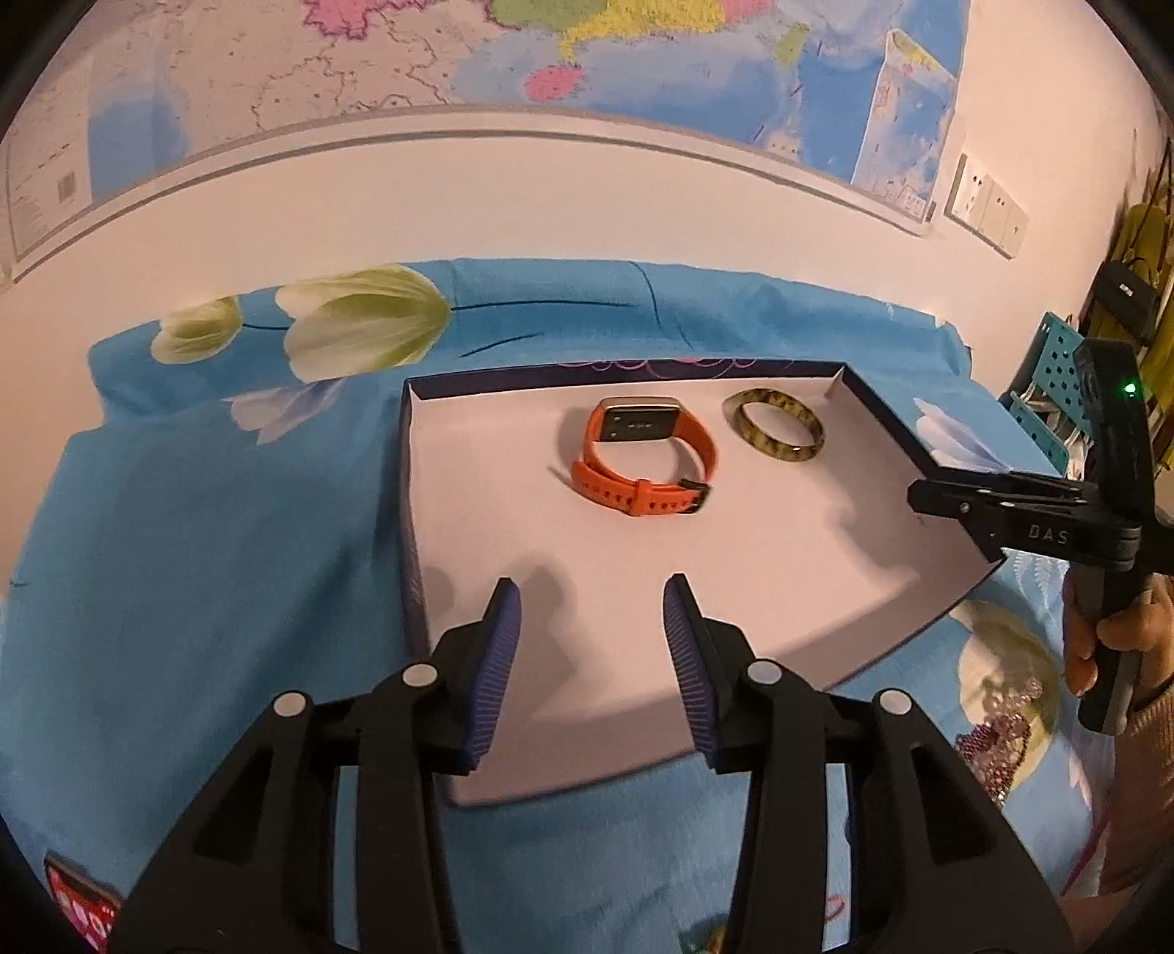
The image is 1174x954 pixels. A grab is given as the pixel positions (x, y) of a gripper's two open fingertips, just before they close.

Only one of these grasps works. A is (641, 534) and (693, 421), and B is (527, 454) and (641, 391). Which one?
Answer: A

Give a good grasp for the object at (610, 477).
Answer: [[564, 433], [732, 491]]

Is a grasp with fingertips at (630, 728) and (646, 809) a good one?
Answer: Yes

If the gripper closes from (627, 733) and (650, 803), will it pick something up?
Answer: Yes

